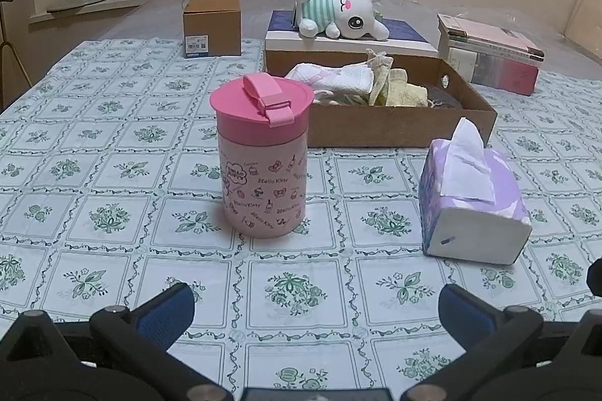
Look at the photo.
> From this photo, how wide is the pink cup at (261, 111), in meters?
0.079 meters
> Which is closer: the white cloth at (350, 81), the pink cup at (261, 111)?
the pink cup
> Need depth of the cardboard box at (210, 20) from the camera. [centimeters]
69.5 centimeters
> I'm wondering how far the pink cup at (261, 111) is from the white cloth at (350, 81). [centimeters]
26.3 centimeters
